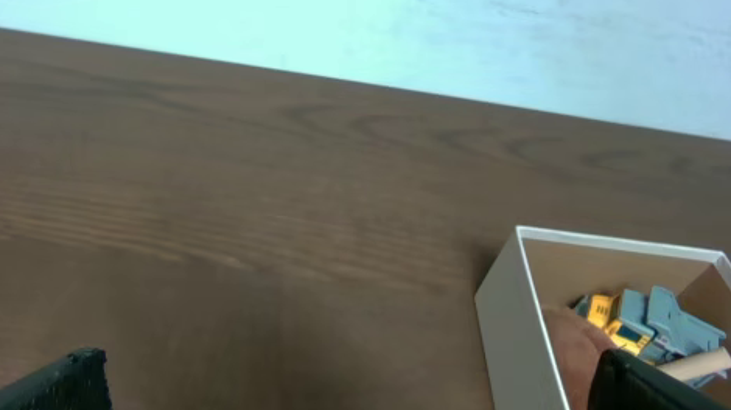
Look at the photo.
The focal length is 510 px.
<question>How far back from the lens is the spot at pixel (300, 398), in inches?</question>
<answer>15.1in</answer>
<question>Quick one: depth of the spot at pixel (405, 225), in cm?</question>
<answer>53.1cm</answer>
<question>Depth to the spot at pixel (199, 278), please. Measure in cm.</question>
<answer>44.0cm</answer>
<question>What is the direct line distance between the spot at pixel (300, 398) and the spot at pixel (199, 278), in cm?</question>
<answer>13.9cm</answer>
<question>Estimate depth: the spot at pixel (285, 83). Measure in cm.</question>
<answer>67.9cm</answer>
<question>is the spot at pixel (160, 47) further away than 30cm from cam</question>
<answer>yes</answer>
